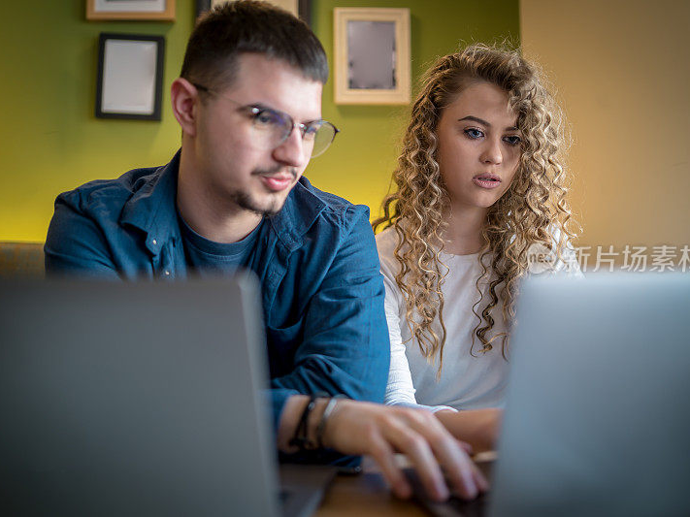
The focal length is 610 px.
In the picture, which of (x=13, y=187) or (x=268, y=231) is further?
(x=13, y=187)

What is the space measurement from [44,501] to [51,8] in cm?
282

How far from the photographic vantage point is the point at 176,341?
0.45 m

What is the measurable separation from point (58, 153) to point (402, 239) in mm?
1895

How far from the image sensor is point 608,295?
459 millimetres

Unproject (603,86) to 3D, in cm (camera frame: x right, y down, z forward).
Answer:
(92, -61, 214)

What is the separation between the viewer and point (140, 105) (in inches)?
108

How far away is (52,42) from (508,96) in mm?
2157

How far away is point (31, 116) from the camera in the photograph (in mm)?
2760

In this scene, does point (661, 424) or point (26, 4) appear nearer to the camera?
point (661, 424)

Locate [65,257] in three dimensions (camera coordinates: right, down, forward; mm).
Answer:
(-476, -2, 1041)

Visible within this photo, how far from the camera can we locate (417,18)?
279 centimetres

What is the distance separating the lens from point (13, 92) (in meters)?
2.75

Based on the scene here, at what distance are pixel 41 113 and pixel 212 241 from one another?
205 centimetres

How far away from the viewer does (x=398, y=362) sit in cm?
134

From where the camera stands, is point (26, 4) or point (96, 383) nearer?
point (96, 383)

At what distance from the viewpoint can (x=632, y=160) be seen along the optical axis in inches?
78.7

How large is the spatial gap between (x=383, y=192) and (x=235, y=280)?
2.48 m

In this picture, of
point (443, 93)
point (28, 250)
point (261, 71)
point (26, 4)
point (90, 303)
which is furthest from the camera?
point (26, 4)

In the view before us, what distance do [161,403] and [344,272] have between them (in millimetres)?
697

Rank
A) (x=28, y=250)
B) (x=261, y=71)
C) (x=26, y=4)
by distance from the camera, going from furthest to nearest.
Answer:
(x=26, y=4), (x=28, y=250), (x=261, y=71)

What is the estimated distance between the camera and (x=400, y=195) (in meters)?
1.70

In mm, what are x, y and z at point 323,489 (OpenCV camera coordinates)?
(-22, 239, 627)
